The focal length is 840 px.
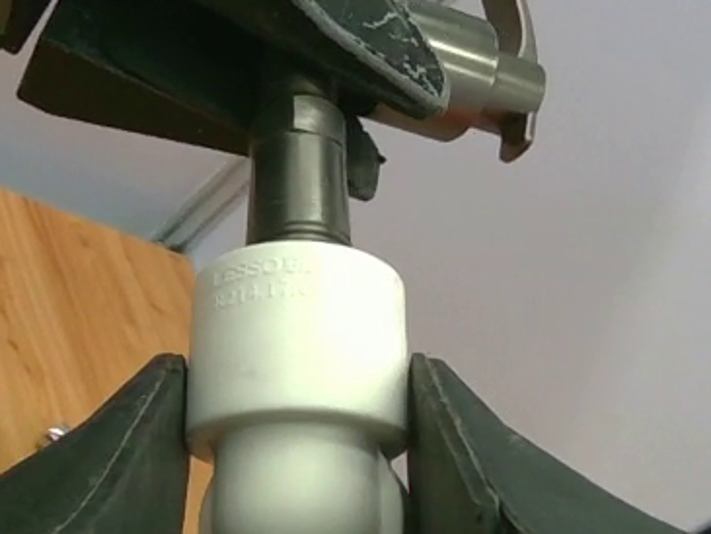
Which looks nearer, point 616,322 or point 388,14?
point 388,14

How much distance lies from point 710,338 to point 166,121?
55.2 centimetres

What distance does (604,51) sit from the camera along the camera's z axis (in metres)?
0.733

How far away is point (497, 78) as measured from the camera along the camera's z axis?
191 millimetres

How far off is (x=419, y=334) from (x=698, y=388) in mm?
234

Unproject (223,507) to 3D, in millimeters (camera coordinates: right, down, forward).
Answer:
(-20, 36, 123)

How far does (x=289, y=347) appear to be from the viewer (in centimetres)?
12.7

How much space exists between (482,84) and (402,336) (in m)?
0.074

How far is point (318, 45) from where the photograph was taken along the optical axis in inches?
6.08

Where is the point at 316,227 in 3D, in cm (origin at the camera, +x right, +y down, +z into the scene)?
(-0.7, -0.7, 14.9)

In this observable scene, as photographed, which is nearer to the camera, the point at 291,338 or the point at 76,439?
the point at 76,439

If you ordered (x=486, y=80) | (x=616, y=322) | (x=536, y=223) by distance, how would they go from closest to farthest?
(x=486, y=80)
(x=616, y=322)
(x=536, y=223)

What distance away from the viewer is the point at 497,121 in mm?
199

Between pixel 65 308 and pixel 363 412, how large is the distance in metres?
0.582

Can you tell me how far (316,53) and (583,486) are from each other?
0.314 ft

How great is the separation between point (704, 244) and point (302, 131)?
563 mm

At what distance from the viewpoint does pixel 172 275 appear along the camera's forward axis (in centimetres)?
83.8

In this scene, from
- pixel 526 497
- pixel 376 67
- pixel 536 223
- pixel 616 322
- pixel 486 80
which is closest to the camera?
pixel 526 497

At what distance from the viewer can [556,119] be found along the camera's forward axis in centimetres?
74.2

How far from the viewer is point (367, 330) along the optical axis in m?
0.132

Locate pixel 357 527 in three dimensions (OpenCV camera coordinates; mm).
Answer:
(0, 38, 121)

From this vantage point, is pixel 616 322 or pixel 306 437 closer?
pixel 306 437

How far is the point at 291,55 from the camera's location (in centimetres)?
16.4
